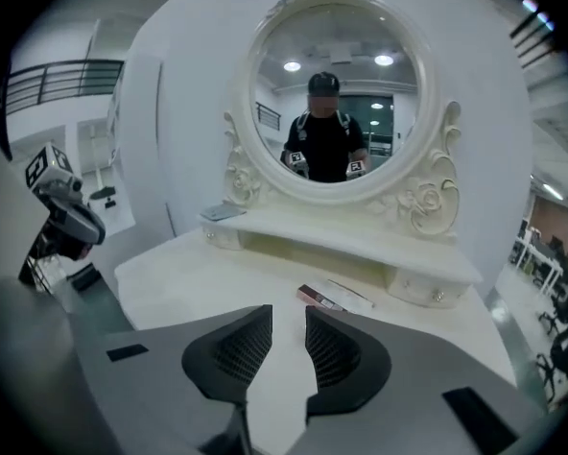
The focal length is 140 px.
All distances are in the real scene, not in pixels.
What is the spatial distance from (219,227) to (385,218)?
432mm

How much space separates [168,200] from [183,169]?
32.9 centimetres

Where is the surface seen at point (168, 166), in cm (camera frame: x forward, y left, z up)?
(71.9, 70.2, 37.3)

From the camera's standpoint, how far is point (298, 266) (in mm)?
343

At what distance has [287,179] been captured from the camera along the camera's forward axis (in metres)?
0.37

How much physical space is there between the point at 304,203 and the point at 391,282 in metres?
0.28

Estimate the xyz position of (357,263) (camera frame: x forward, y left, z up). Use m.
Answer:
(0.341, -0.189, -0.092)

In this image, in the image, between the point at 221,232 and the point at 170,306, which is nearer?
the point at 170,306

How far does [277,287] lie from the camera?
27.9cm

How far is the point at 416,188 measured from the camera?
0.24 metres

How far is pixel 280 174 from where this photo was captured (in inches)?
14.75

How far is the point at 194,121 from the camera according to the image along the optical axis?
0.53m

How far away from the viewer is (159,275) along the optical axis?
0.29 meters

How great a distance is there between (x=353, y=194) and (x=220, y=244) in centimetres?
38.8

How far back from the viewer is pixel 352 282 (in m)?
0.28

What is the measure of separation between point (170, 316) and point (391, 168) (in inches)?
20.46

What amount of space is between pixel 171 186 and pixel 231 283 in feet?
2.78

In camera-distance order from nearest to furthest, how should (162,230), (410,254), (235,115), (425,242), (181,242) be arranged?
1. (410,254)
2. (425,242)
3. (235,115)
4. (181,242)
5. (162,230)

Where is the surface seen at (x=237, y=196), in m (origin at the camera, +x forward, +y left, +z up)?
(0.489, 0.162, 0.109)

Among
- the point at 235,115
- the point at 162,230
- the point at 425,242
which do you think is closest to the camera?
the point at 425,242

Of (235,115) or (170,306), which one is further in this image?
(235,115)

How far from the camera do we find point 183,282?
0.28m

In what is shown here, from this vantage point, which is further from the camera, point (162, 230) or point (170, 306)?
point (162, 230)
